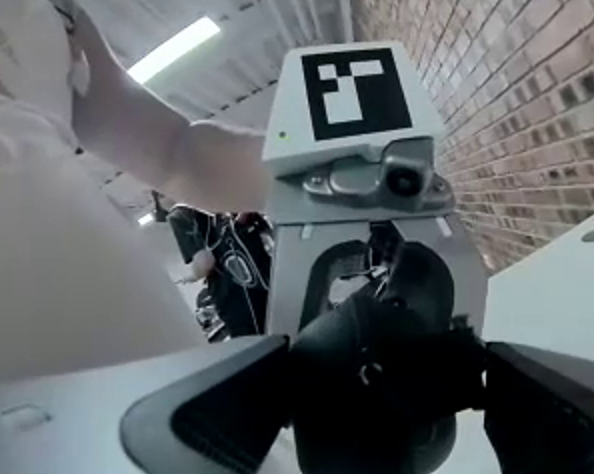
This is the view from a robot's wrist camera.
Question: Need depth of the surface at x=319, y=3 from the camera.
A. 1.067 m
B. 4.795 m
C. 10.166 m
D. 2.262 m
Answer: D

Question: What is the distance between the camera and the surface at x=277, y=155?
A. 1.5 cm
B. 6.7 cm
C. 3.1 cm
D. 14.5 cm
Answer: D

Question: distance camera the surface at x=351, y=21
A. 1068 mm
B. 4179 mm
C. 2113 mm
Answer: C

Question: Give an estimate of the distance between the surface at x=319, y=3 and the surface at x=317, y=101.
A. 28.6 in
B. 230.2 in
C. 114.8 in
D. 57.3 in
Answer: C

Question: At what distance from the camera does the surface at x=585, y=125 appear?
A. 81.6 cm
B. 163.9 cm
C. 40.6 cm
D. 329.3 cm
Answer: C

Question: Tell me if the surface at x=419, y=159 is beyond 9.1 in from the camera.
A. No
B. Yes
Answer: A

